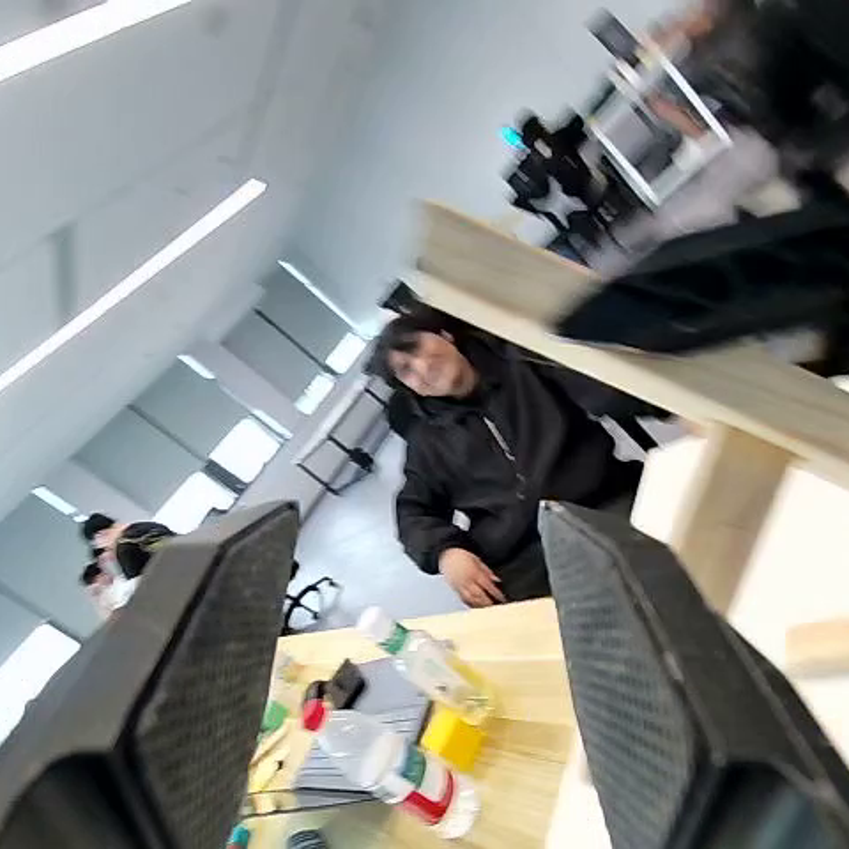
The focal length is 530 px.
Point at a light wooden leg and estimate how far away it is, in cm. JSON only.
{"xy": [740, 473], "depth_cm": 16.1}
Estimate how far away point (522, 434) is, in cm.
113.4
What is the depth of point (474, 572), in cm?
102.8
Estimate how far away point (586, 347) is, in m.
0.158
